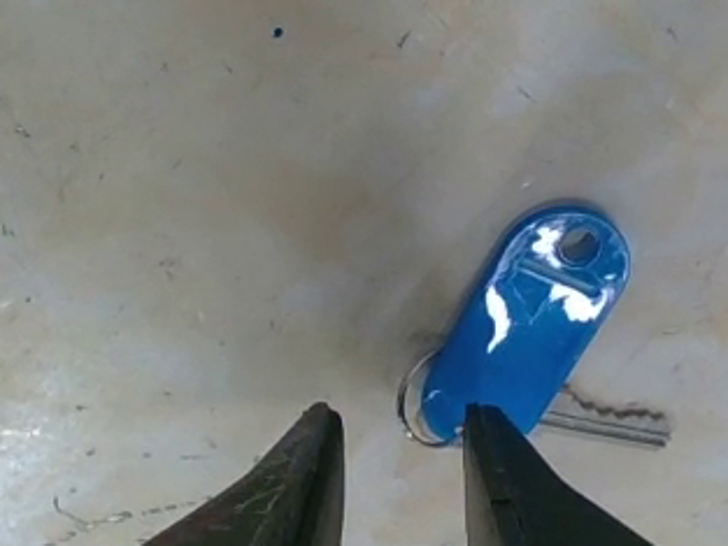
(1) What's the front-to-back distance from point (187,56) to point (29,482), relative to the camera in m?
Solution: 0.039
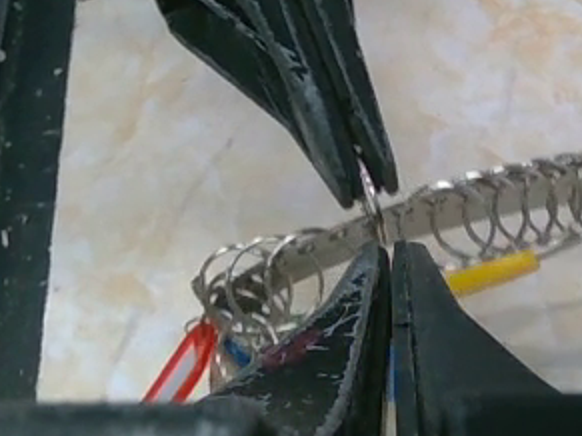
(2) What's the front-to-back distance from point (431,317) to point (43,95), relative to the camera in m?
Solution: 0.281
